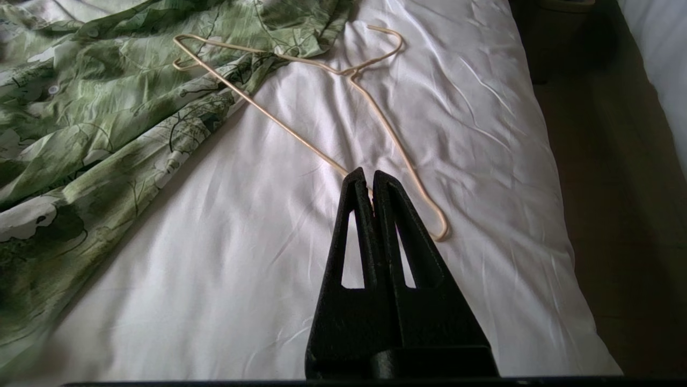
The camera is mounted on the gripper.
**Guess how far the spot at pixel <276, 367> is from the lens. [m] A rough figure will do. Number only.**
0.25

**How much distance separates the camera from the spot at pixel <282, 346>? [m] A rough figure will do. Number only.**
0.25

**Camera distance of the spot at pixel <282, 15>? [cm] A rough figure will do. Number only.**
47

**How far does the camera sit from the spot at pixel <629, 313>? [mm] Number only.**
898

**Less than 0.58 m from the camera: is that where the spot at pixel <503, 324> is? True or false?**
True

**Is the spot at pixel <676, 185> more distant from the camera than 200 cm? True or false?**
False

